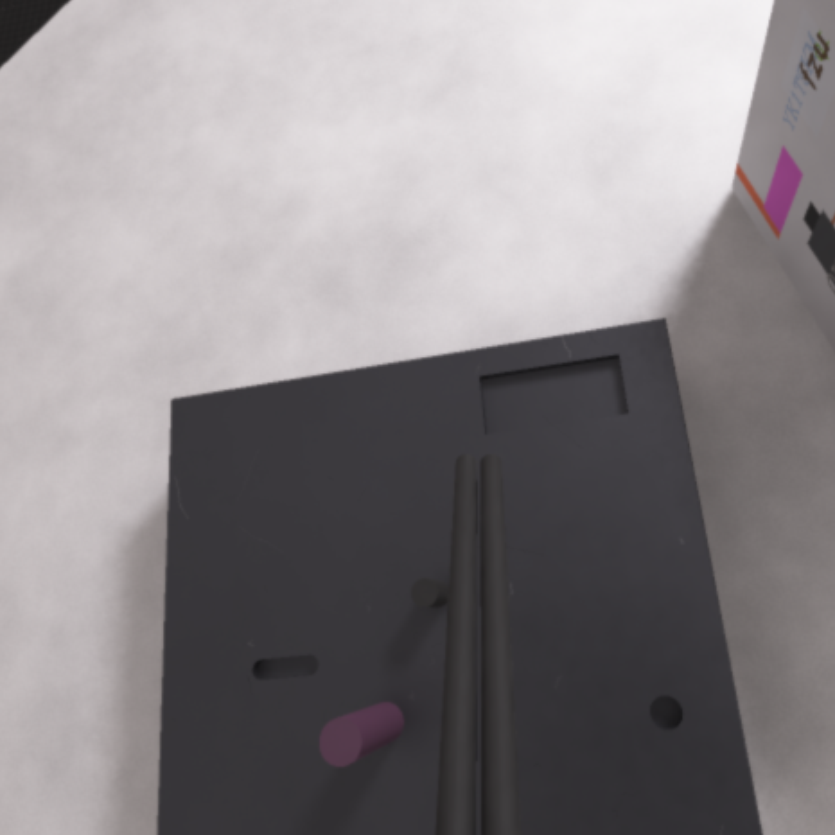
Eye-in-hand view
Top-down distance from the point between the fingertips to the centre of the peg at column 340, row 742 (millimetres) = 67
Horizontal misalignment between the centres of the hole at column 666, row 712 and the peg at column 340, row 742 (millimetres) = 75
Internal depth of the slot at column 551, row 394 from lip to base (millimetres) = 3
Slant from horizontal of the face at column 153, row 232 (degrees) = 0
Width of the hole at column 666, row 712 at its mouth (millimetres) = 8
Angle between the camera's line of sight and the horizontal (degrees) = 68
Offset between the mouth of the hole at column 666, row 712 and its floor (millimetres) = 5
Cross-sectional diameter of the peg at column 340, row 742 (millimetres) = 10
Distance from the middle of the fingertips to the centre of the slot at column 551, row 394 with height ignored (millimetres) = 39
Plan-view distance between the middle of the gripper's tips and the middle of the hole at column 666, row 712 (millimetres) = 59
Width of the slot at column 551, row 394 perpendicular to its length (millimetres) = 18
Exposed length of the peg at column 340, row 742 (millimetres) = 33
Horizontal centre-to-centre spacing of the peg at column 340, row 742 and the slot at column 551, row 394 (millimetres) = 103
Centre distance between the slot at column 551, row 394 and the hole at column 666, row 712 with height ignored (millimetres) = 91
